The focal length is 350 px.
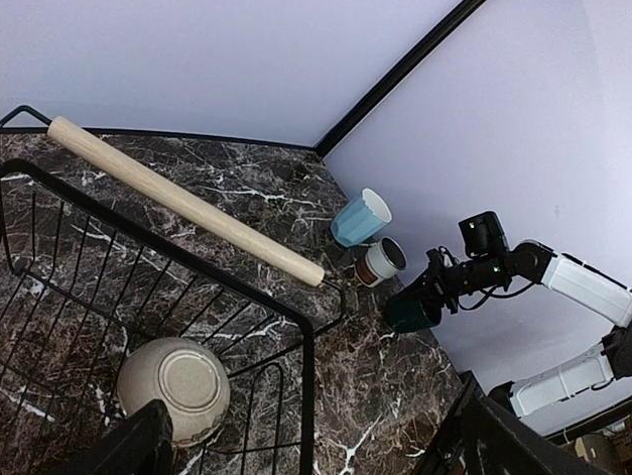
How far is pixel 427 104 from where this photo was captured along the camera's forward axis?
78.6 cm

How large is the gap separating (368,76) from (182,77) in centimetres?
46.9

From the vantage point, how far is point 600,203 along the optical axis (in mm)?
568

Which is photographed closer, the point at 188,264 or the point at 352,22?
the point at 188,264

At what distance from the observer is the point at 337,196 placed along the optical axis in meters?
0.83

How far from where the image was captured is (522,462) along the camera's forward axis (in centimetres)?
6.0

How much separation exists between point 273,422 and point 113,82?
0.53m

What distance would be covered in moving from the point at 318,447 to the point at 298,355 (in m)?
0.14

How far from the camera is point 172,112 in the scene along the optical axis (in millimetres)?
551

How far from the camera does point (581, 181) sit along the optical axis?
1.939 feet

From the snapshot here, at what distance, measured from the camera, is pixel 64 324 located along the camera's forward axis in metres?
0.29

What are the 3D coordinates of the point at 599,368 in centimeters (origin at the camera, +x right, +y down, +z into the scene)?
(46.9, 21.6, 40.9)

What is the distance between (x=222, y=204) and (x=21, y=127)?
0.35 metres

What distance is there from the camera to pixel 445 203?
2.603ft

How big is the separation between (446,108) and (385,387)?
638 millimetres

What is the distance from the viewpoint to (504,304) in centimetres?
73.0

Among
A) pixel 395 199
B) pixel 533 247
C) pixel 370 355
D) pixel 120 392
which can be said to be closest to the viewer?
pixel 120 392

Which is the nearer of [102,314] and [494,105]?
[102,314]

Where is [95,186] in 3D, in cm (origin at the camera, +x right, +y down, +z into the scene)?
(-30.1, -7.0, 40.3)

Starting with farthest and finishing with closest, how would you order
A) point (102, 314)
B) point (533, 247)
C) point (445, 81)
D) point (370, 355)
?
point (445, 81) → point (370, 355) → point (533, 247) → point (102, 314)

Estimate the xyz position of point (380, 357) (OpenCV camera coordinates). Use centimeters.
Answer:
(11.7, 21.6, 59.2)

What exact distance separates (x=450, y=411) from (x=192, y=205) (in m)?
0.67

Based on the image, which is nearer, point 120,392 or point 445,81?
point 120,392
